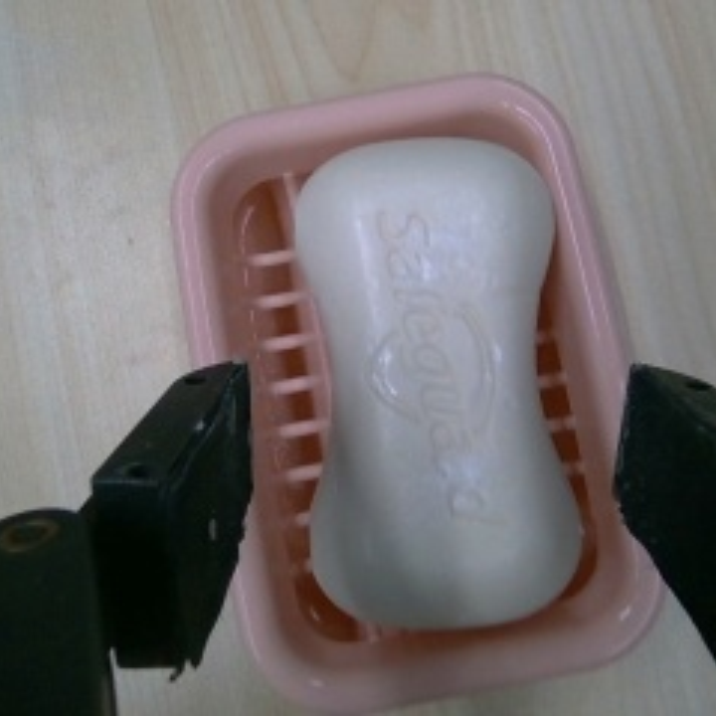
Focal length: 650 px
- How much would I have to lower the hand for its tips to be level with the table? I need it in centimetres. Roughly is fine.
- ~5 cm
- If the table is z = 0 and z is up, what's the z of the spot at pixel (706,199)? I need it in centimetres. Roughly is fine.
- ~0 cm
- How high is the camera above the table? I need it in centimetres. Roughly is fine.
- ~16 cm
